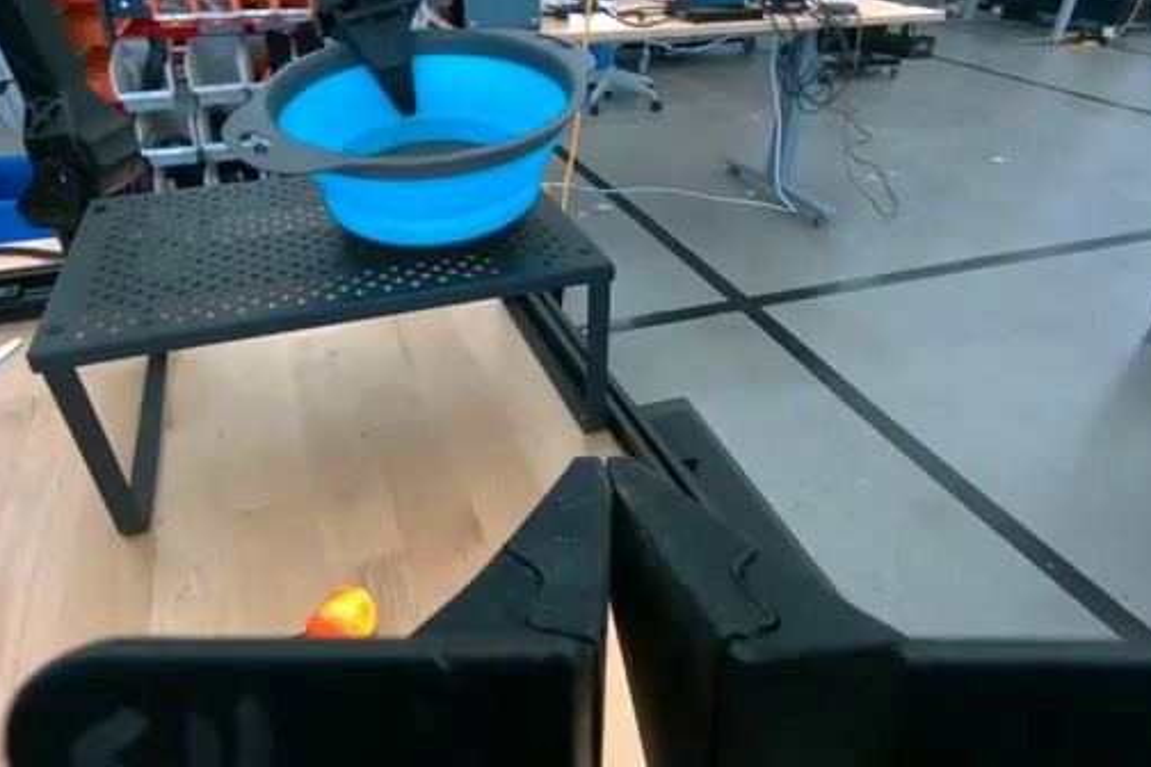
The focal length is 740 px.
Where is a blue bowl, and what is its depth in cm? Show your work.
Pixel: (425, 174)
Opposite edges: (227, 138), (556, 138)
Size in pixels = 556 - 227 = 329 px
Real size ≈ 18.7 cm
Distance = focal length × real size / size in pixels = 740 × 18.7 / 329 = 42.1 cm
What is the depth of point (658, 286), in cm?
258.1
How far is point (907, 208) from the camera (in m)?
3.176
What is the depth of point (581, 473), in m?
0.097
